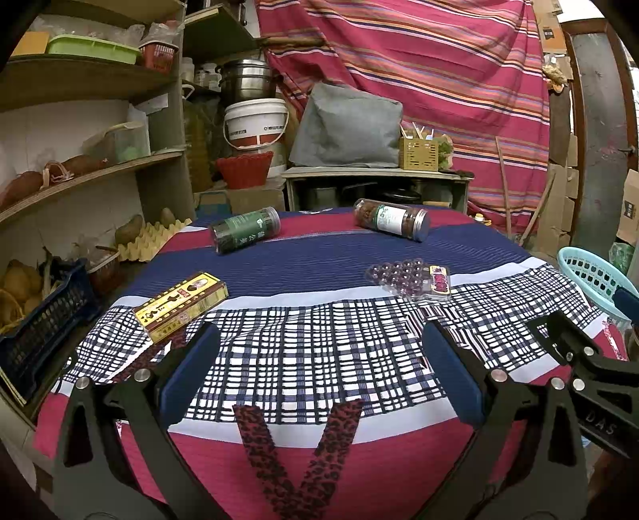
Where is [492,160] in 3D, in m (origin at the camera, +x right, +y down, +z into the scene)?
(1.076, -0.588, 1.183)

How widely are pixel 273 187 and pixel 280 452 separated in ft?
2.67

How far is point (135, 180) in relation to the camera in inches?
30.20

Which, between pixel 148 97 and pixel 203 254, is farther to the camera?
pixel 148 97

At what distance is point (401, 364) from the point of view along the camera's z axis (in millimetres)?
192

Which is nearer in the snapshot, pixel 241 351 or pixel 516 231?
pixel 241 351

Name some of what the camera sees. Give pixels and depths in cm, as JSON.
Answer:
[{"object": "worktop", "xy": [319, 257], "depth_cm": 39.4}]

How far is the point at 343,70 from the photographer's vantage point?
100.7 centimetres

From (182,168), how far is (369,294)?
79.9 cm

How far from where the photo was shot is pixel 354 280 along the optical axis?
0.33 meters

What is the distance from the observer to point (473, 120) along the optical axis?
3.544ft

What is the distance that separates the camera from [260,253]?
1.370 ft

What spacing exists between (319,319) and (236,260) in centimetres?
20.8

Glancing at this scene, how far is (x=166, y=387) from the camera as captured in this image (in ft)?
0.19

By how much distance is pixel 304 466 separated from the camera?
0.12 meters

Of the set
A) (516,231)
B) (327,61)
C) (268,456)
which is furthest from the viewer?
(516,231)

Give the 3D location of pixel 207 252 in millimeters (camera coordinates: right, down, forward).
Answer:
(-212, -5, 432)

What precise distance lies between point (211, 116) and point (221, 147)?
176mm
